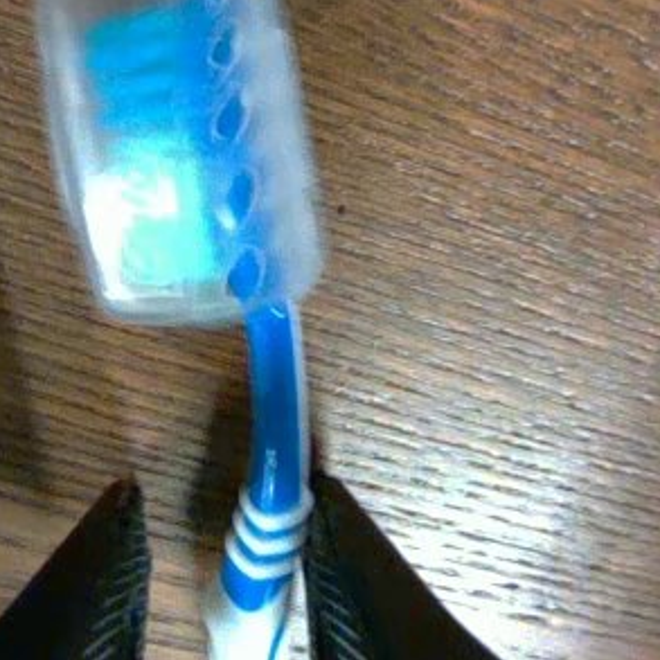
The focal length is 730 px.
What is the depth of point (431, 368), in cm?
9.6
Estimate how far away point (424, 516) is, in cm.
10.1
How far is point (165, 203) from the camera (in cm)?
7.8
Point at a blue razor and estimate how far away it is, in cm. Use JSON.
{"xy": [172, 79], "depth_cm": 7.5}
